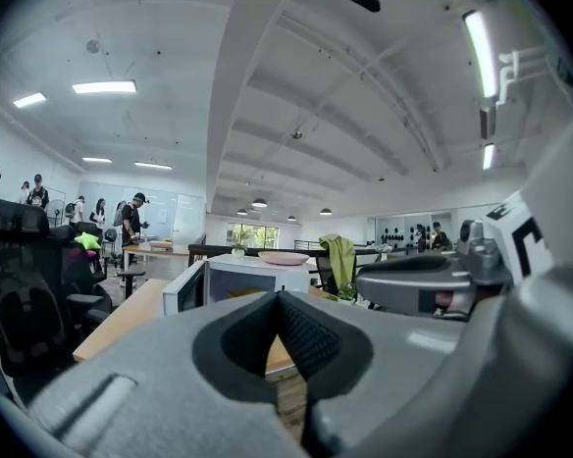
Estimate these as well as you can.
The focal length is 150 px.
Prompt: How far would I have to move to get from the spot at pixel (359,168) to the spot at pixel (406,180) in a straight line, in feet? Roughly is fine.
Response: Estimated: 7 feet.

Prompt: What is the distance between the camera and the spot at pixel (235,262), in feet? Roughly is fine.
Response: The spot at pixel (235,262) sits about 2 feet away.

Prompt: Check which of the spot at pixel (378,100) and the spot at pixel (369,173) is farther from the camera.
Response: The spot at pixel (369,173) is farther.

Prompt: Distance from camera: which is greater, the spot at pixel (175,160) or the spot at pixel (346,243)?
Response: The spot at pixel (175,160), it's more distant.

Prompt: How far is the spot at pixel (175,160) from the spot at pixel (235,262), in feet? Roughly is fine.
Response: approx 18 feet

